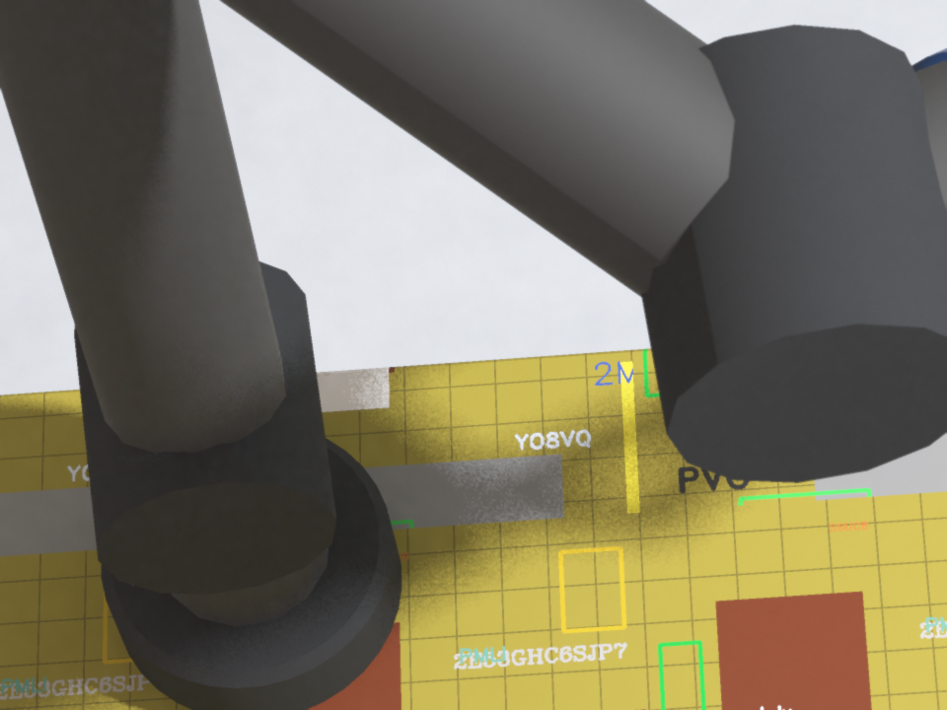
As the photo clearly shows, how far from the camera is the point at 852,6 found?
102.67 inches

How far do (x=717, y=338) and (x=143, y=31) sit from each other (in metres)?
0.215

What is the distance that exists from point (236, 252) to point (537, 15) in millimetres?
261

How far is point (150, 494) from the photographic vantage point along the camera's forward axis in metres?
1.304

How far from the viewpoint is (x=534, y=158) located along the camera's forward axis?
0.995 m

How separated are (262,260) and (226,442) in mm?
1261

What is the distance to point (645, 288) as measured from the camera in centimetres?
100.5

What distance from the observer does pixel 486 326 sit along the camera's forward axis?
252.7 centimetres

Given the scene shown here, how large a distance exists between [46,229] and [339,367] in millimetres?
1304

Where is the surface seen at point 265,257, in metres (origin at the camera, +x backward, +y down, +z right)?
(-2.565, -0.058, -0.124)

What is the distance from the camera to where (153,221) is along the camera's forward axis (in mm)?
1188

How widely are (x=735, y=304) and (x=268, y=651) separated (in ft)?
1.537

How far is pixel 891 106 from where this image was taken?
39.47 inches

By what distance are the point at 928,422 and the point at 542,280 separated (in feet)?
5.025

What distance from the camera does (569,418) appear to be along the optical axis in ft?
4.856

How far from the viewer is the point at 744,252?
0.977 m

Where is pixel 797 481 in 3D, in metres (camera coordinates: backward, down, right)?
(-1.027, 0.030, 0.078)

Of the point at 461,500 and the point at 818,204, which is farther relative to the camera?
the point at 461,500

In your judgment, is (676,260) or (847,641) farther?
(847,641)

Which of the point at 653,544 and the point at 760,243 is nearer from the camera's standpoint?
the point at 760,243

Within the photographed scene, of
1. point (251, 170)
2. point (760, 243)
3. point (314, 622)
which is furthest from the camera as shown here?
point (251, 170)

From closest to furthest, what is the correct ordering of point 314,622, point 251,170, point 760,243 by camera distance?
point 760,243, point 314,622, point 251,170

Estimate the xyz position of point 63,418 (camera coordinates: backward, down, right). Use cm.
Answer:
(-150.0, 2.2, -14.4)
